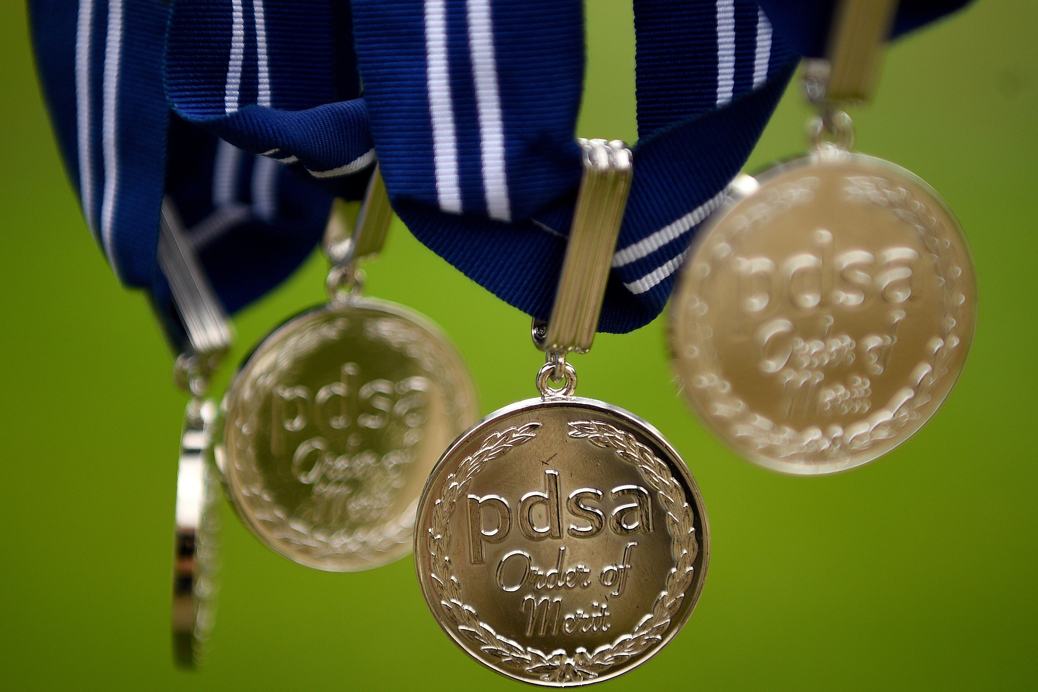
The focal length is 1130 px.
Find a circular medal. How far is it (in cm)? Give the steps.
Pixel: (823, 313)
Endpoints: (741, 453), (904, 170)
Span in pixels = √((904 − 741)² + (453 − 170)²) = 327 px
Physical span ≈ 5.0 cm
Depth = focal length × physical span / span in pixels = 1130 × 5.0 / 327 = 17.3 cm
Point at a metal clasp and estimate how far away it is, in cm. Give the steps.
Pixel: (585, 262)
Endpoints: (551, 395), (614, 141)
Span in pixels = √((614 − 551)² + (395 − 141)²) = 262 px
Physical span ≈ 4.4 cm
Depth = focal length × physical span / span in pixels = 1130 × 4.4 / 262 = 19.0 cm
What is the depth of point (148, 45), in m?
0.220
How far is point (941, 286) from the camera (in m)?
0.178
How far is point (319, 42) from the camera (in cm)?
22.2
